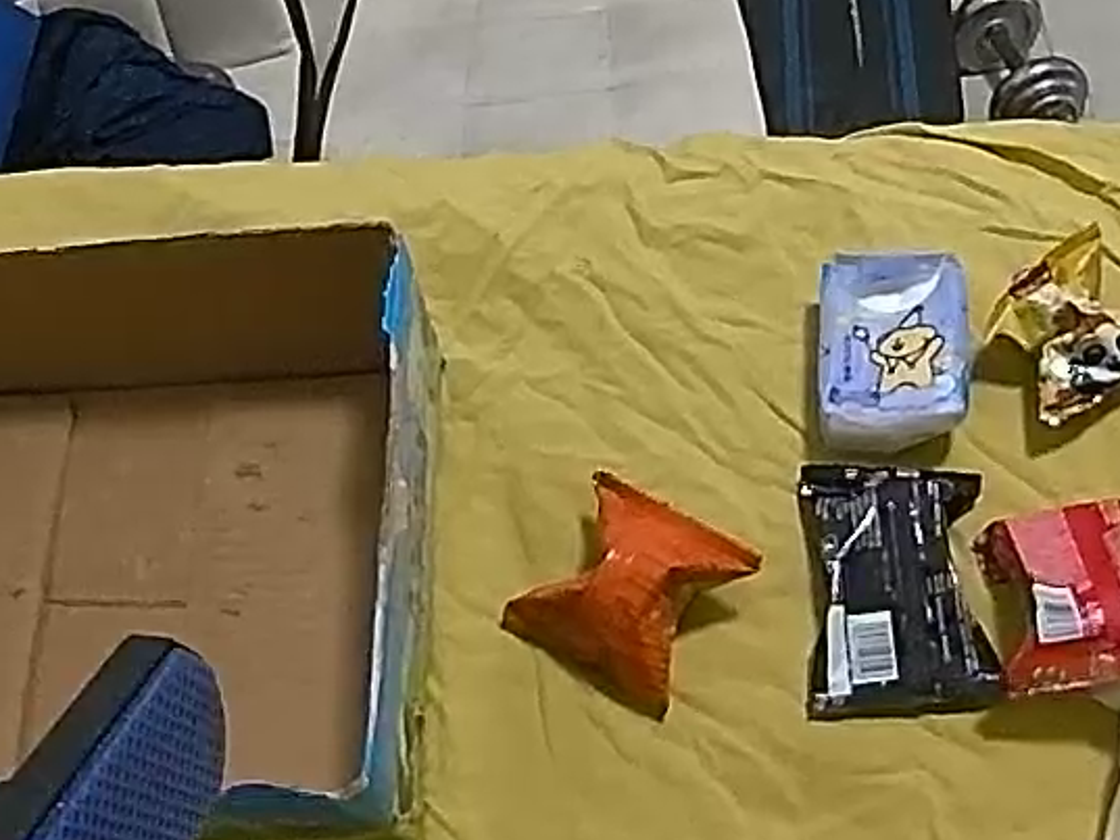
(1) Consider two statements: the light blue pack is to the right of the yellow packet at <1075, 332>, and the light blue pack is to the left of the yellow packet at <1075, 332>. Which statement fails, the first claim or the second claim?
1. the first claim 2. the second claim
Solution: 1
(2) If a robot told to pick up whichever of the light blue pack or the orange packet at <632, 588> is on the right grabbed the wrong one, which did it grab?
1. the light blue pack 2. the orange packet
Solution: 2
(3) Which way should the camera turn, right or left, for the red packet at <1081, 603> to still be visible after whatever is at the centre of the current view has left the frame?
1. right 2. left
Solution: 1
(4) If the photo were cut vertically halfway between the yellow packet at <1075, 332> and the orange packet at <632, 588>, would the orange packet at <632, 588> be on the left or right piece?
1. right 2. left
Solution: 2
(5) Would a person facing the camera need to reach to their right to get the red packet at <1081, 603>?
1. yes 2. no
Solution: 2
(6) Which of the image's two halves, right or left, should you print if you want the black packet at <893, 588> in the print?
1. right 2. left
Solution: 1
